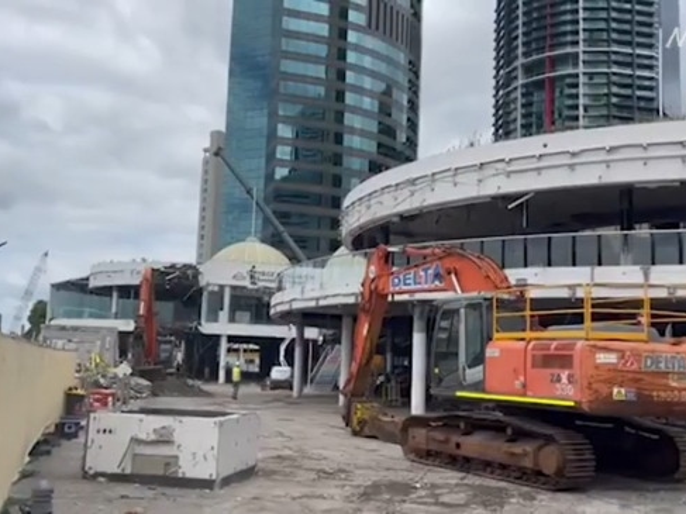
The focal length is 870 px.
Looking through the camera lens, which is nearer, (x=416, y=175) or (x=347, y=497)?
(x=347, y=497)

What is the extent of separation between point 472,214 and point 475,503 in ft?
62.3

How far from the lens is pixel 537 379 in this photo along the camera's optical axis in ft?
42.6

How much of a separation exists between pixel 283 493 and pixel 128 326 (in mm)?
47613

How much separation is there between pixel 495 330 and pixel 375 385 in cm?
1622

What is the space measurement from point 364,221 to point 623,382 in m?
20.8

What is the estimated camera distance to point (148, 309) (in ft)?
141

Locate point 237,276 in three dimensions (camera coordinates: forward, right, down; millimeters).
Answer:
(57989, -7011, 1311)

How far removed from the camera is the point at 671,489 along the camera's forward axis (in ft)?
43.4

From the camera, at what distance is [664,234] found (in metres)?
21.4

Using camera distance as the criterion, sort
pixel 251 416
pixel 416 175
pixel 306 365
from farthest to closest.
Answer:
pixel 306 365 → pixel 416 175 → pixel 251 416

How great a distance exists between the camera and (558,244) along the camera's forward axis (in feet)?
74.2

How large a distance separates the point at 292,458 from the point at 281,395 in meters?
26.1

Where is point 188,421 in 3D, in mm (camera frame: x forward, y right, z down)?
(11962, -2120, 2256)

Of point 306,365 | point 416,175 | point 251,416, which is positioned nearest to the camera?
point 251,416

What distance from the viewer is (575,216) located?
96.9 ft

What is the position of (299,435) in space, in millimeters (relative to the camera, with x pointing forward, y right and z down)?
(20779, -1039, 4259)

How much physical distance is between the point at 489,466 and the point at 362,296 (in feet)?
23.2

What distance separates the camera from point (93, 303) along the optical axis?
6054cm

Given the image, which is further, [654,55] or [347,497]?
[654,55]

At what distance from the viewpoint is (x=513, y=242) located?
23.4 meters

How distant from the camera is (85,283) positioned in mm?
69361

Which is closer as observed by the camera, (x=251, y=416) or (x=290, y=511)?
(x=290, y=511)
